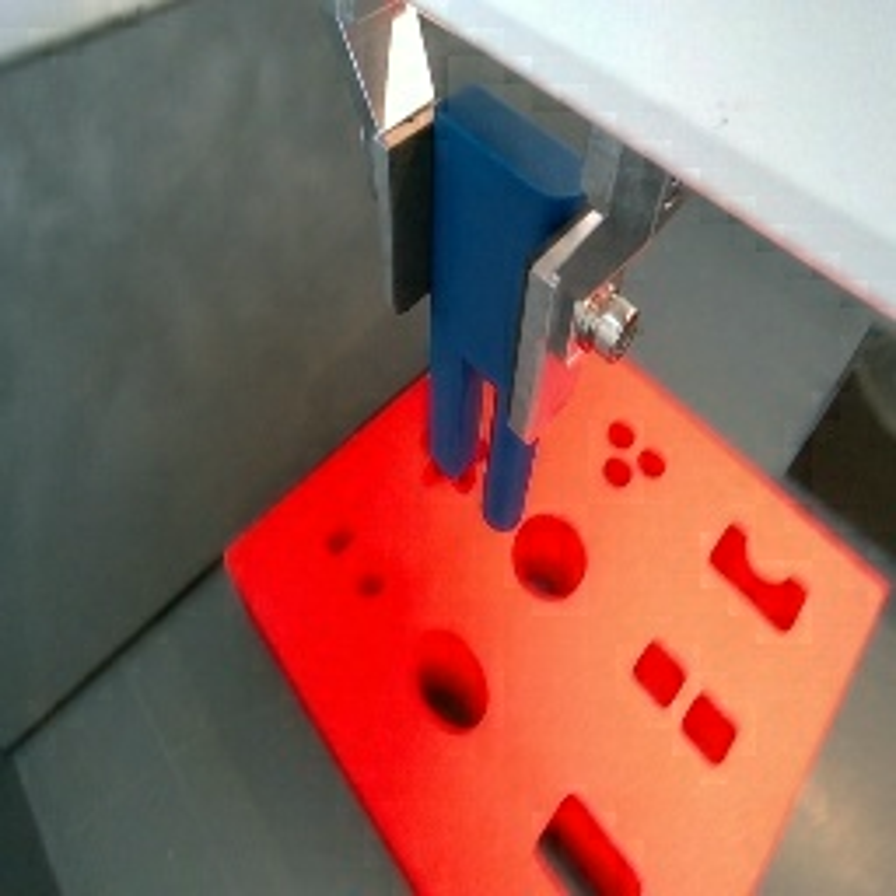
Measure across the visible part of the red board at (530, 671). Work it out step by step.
Physical span ≈ 22.8 cm
Edges: (385, 842), (722, 449)
Apparent span = √((722 − 385)² + (842 − 449)²) = 518 px
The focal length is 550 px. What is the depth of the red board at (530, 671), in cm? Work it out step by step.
Depth = focal length × physical span / apparent span = 550 × 22.8 / 518 = 24.2 cm
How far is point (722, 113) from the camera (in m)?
0.065
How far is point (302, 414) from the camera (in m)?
0.337
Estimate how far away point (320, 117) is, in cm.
33.8
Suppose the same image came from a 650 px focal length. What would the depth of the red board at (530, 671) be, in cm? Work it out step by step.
Depth = focal length × physical span / apparent span = 650 × 22.8 / 518 = 28.6 cm
